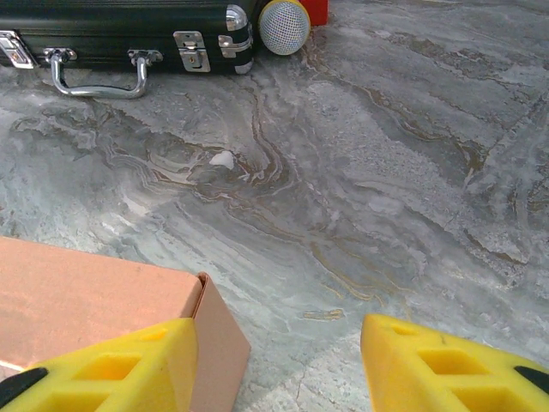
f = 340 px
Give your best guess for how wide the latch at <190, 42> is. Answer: roughly 0.9 inches
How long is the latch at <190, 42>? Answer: roughly 1.5 inches
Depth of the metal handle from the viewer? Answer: roughly 12.6 inches
